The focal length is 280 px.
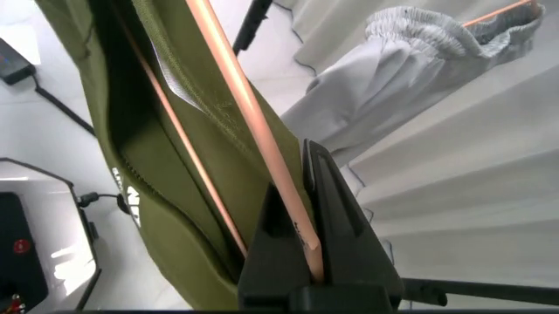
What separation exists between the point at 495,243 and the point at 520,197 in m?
0.197

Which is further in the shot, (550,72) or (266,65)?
(266,65)

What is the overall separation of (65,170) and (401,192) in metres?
1.256

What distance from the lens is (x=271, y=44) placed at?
1.530 metres

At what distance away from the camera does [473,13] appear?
0.859 meters

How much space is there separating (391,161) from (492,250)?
0.480 metres

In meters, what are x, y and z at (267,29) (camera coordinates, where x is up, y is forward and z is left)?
(0.720, 1.555, 0.049)

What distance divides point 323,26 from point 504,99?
0.833 metres

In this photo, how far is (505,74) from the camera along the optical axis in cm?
81.7

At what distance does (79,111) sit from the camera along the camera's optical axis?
1015 mm

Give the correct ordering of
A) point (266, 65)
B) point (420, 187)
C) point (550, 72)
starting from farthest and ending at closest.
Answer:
point (266, 65) → point (420, 187) → point (550, 72)

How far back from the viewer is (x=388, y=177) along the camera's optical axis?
50.59 inches

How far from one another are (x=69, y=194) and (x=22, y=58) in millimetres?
589

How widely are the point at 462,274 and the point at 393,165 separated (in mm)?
496

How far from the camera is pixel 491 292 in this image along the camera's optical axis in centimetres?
43.8

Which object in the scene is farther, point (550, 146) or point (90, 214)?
point (90, 214)

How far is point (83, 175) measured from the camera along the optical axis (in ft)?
3.133

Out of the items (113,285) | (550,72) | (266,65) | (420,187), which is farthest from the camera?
(266,65)

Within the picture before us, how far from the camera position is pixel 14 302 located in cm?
61.9

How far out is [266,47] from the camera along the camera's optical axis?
1510 millimetres

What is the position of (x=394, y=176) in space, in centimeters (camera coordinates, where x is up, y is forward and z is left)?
(-7.9, 124.6, -52.2)

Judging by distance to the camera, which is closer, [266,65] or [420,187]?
[420,187]

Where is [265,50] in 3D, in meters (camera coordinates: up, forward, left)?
(0.579, 1.496, 0.061)
